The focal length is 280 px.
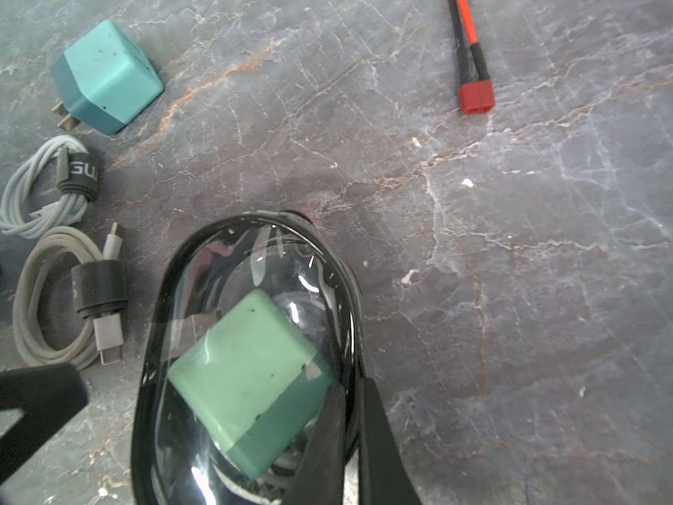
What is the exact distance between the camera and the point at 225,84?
0.167 meters

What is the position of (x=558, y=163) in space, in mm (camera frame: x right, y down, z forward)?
(94, -35, 115)

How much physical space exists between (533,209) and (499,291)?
0.035m

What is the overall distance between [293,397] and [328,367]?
0.014 metres

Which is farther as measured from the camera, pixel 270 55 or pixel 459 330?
pixel 270 55

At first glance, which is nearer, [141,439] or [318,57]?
[141,439]

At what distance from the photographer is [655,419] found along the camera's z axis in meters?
0.094

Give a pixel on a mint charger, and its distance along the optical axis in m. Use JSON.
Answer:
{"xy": [247, 371], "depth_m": 0.094}

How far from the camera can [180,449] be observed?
0.336ft

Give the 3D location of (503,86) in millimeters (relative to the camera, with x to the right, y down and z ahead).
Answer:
(78, -72, 125)

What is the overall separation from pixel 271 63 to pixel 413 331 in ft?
0.510

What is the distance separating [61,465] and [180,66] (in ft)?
0.713

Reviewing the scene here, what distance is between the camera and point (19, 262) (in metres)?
0.186

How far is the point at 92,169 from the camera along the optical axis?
0.172 m

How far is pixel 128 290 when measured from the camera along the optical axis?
0.160 m

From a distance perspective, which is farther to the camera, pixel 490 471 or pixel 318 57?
pixel 318 57

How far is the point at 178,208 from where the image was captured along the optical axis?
161mm

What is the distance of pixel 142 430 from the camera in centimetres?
10.2
